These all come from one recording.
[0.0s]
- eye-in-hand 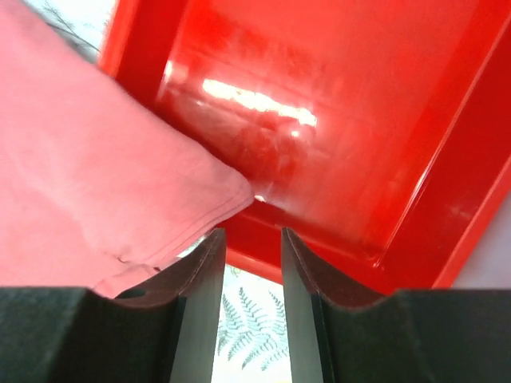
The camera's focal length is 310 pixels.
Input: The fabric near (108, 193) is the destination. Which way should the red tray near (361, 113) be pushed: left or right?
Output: left
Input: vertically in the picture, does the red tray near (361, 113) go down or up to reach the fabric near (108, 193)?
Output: down
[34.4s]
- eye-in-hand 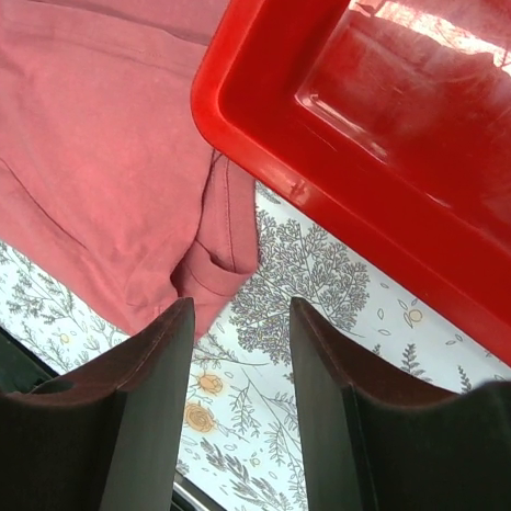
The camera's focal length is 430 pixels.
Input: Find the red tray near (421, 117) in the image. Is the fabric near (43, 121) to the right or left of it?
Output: left
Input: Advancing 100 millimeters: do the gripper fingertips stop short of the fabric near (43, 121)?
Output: yes
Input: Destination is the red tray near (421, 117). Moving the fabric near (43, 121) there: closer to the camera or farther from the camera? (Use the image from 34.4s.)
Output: closer
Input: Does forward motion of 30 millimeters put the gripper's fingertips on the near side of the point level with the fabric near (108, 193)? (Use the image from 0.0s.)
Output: yes
